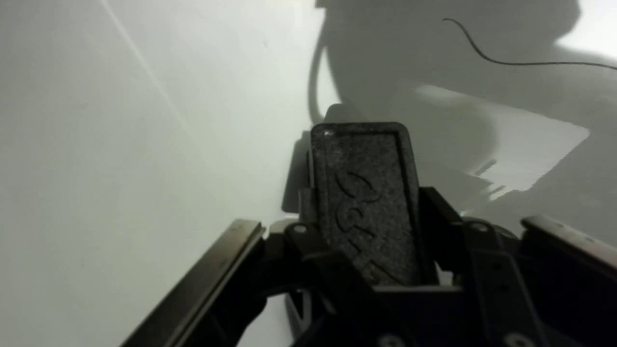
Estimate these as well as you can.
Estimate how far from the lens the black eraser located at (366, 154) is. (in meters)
about 0.161 m
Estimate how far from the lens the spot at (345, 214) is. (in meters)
about 0.146 m
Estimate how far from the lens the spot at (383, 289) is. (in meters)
about 0.098 m
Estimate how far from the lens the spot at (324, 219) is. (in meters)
about 0.143 m
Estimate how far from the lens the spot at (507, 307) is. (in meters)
about 0.080 m
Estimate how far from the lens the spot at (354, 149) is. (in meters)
about 0.162 m
